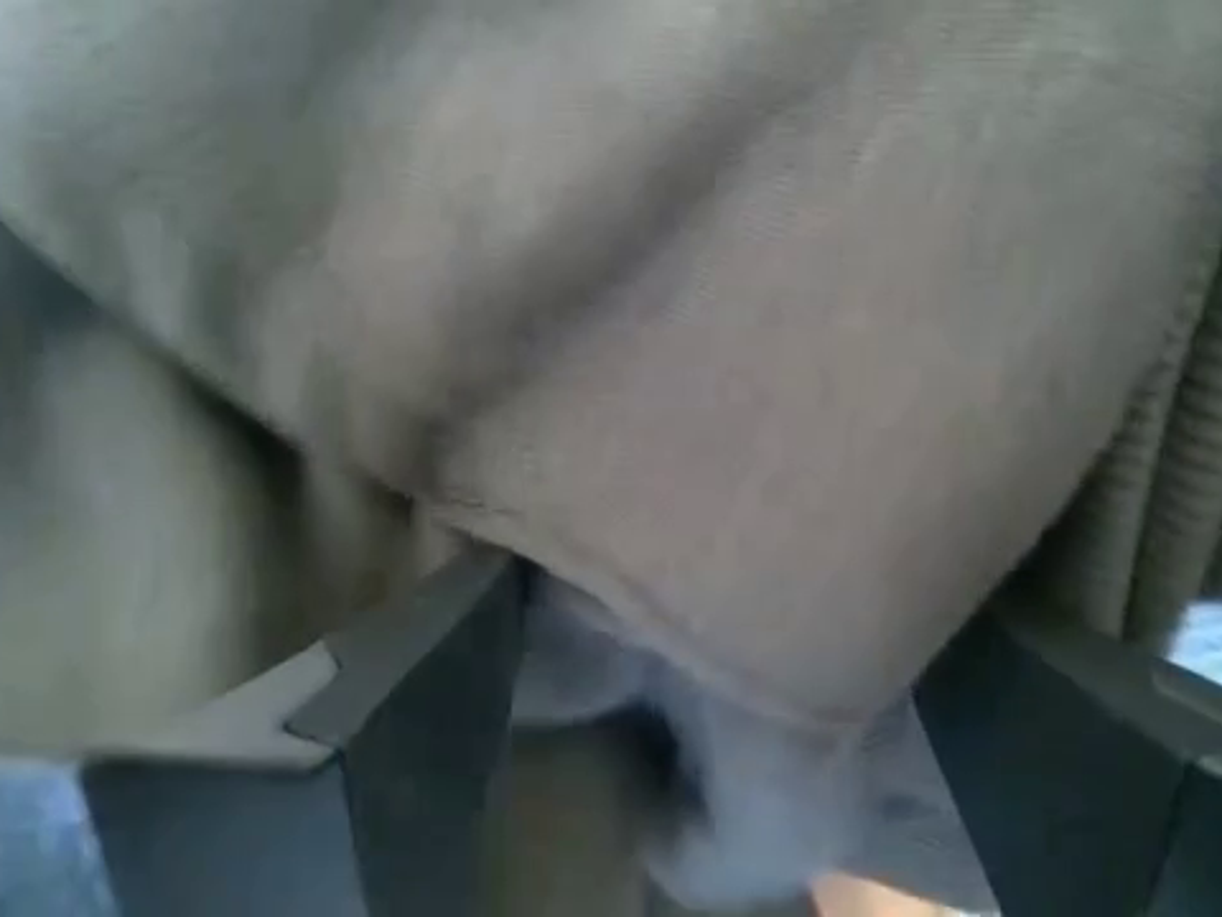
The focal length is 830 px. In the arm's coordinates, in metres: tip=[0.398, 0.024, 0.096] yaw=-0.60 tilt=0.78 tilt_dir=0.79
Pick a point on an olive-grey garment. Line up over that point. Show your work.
Olive-grey garment: at (711, 561)
Where the gripper would land: (710, 598)
Error right in the image: about -0.006 m
Error up in the image: about -0.002 m
Image right, in the arm's axes = (cos(yaw), sin(yaw)) = (cos(-0.60), sin(-0.60)) = (0.825, -0.565)
Image up, in the arm's axes = (-sin(yaw), cos(yaw)) = (0.565, 0.825)
Move = error right * image right + error up * image up = -0.006 * (0.825, -0.565) + (-0.002) * (0.565, 0.825) = (-0.006, 0.002) m
Target = tip + move = (0.398, 0.024) + (-0.006, 0.002) = (0.392, 0.026) m
Distance to move = sqrt((-0.006)^2 + 0.002^2) = 0.006 m
Lined up before moving (within 0.02 m)? 0.006 < 0.02, so yes
